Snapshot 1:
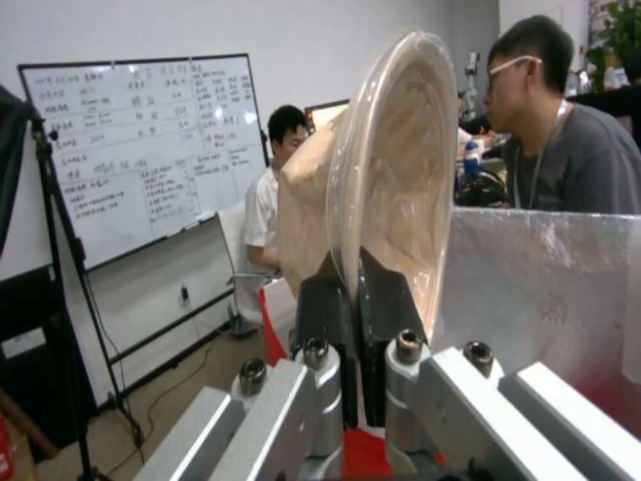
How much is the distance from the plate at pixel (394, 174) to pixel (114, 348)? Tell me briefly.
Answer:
I get 8.4 ft.
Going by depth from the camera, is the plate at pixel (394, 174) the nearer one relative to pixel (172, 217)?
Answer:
Yes.
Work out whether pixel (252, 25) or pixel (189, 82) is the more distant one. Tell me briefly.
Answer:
Farther: pixel (252, 25)
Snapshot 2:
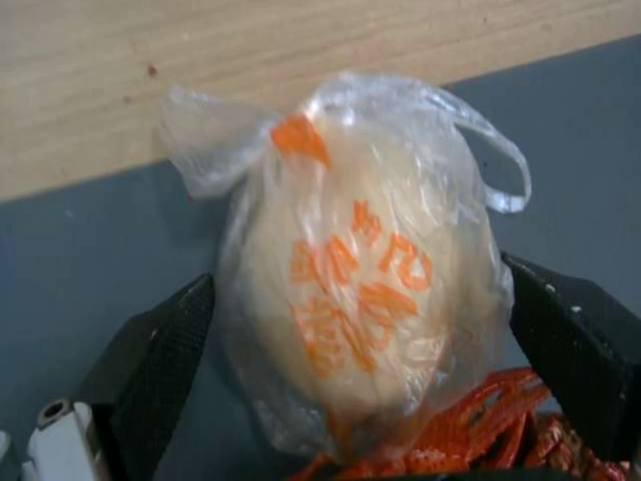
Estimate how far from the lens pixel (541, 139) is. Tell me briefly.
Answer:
I'd estimate 0.6 ft.
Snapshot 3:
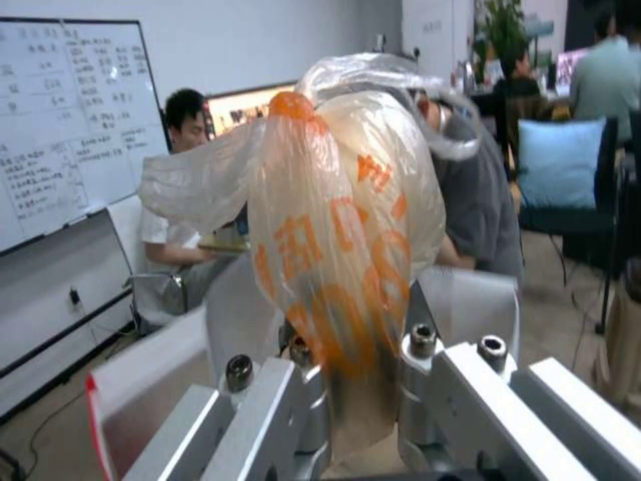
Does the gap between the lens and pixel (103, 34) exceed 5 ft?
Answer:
Yes.
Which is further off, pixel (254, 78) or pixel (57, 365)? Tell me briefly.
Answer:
Pixel (254, 78), it's more distant.
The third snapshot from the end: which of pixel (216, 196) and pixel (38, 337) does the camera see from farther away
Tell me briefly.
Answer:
The farther one is pixel (216, 196).
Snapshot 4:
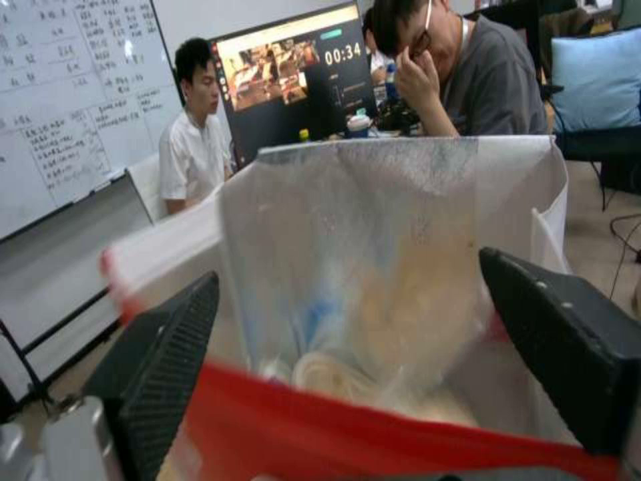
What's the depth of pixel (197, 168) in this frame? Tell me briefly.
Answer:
Its depth is about 5.4 ft.
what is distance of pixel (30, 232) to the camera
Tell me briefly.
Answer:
6.4 ft or so.
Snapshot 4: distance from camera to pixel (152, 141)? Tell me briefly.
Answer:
It's roughly 7.7 ft from the lens.
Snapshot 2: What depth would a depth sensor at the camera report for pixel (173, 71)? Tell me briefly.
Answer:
About 0.6 ft from the camera.
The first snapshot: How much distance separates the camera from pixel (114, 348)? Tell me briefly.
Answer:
Close to 7.3 ft.
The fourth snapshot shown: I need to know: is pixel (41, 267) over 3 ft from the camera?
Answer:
Yes.
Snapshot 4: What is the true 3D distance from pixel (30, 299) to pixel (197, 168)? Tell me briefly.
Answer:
~4.3 ft
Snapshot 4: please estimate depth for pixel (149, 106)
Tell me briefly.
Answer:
Around 7.6 ft.
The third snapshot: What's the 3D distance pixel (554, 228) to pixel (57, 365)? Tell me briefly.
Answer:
Roughly 10.6 ft.
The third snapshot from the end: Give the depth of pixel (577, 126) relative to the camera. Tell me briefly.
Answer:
It's about 0.6 ft away.
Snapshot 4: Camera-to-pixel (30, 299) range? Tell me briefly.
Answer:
That's 6.5 ft.
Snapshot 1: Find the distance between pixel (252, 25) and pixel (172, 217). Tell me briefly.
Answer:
approx 4.6 ft
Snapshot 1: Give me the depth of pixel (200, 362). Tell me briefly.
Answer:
About 8.2 ft from the camera.
